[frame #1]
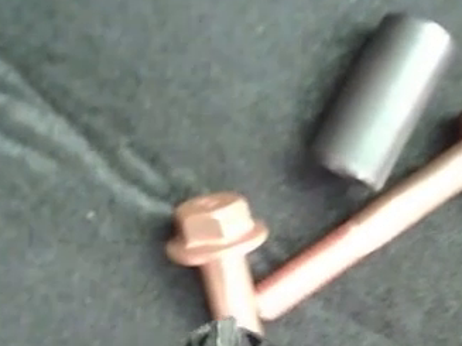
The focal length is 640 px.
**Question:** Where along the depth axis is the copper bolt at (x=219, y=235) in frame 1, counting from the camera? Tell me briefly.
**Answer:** Estimated at 0.128 metres.

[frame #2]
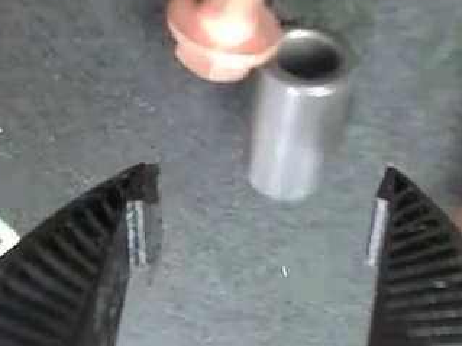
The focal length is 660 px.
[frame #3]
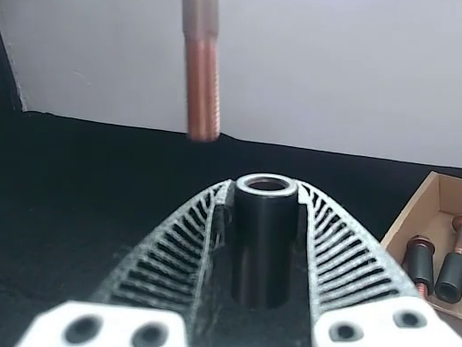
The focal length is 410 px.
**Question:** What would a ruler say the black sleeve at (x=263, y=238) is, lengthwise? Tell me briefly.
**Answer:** Around 0.040 metres long.

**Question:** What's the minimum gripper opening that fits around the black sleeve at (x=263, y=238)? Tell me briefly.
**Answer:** I'd say 0.018 metres.

